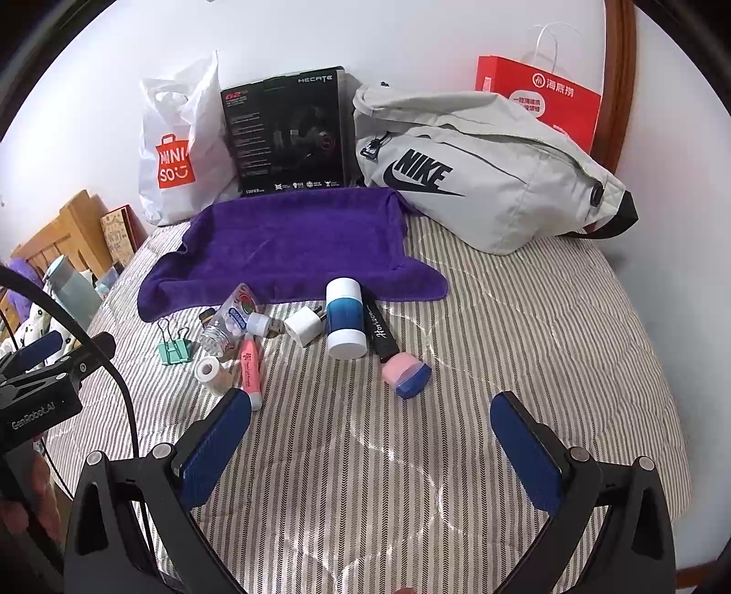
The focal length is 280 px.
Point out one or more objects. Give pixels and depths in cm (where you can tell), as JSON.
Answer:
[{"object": "blue-and-white tube", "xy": [345, 318], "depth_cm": 25.8}, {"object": "grey Nike bag", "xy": [484, 174], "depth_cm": 29.6}, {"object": "red paper bag", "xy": [543, 96]}, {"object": "pink highlighter", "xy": [249, 366], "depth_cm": 25.1}, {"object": "white tape roll", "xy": [210, 369], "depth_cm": 23.7}, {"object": "pink-and-blue eraser", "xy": [407, 375], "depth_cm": 23.4}]

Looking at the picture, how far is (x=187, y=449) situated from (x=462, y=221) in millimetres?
378

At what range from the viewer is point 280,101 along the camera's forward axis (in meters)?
0.356

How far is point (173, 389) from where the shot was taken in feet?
0.794

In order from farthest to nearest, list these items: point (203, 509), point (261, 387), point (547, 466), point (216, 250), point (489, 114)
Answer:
point (216, 250) > point (489, 114) > point (261, 387) > point (203, 509) > point (547, 466)

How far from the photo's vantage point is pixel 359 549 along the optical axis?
154 millimetres

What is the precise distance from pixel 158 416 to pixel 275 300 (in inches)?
7.58

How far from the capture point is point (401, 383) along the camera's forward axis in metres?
0.232

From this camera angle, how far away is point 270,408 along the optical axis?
233 millimetres

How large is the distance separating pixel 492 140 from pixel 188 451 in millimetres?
399

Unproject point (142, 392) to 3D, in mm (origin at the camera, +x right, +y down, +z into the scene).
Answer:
(-265, 95, 236)

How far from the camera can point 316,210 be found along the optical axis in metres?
0.432

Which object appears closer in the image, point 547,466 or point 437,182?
point 547,466

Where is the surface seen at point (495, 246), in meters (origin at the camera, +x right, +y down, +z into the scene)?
(0.169, -0.087, 0.351)

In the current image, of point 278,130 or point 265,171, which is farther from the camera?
point 265,171

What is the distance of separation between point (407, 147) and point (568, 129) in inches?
12.33

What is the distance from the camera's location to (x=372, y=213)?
42.0 centimetres

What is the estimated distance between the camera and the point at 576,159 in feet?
0.734
